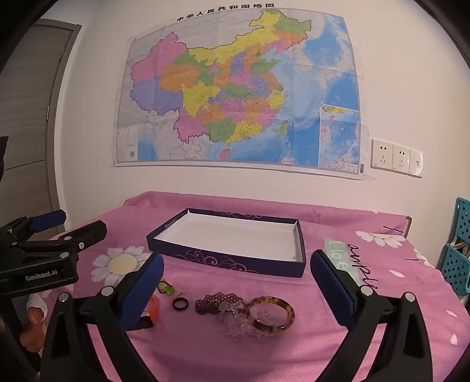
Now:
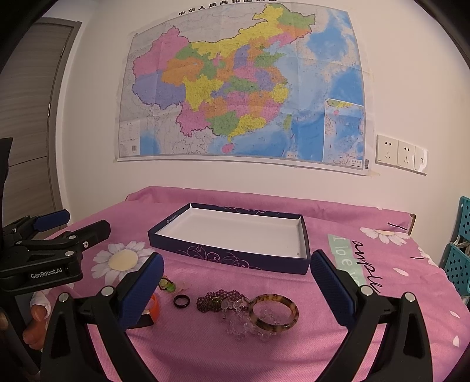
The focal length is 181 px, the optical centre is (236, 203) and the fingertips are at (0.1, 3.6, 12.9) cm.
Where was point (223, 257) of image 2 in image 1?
[221, 261]
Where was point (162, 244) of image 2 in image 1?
[160, 248]
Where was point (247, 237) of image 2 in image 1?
[244, 242]
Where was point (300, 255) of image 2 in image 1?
[296, 259]
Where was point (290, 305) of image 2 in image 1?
[286, 307]
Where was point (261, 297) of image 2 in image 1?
[258, 299]
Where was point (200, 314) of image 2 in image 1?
[199, 317]
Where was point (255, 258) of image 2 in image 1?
[252, 262]
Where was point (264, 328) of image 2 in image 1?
[261, 330]
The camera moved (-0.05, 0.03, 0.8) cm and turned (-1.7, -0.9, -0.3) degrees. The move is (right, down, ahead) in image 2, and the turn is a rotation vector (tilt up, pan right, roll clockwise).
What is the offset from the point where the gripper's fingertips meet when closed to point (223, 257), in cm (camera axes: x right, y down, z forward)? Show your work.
In image 1: (221, 261)
Lens distortion: small
With the camera's turn undone = (221, 261) rotated by (1.7, 0.9, 0.3) degrees = (224, 255)
Shift in y = 255 - 257 = -2 px, too small to triangulate
Depth by eye ≈ 28.6 cm
Right of the camera ≈ -2.0 cm
Down from the camera ≈ 8.9 cm
Offset = (right, down, depth) - fingertips = (-2.0, 8.9, 28.6) - (0.1, 3.6, 12.9) = (-2.1, 5.3, 15.7) cm
Is that point where the fingertips would close? no
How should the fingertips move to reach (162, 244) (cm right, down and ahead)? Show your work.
In image 1: (160, 248)
Lens distortion: small
With the camera's turn undone = (160, 248) rotated by (1.7, 0.9, 0.3) degrees = (164, 242)
Shift in x = 164 - 162 = 2 px, too small to triangulate
Depth by eye ≈ 31.4 cm
Right of the camera ≈ -13.9 cm
Down from the camera ≈ 7.7 cm
Offset = (right, down, depth) - fingertips = (-13.9, 7.7, 31.4) - (0.1, 3.6, 12.9) = (-14.0, 4.1, 18.5) cm
Is that point where the fingertips would close? no
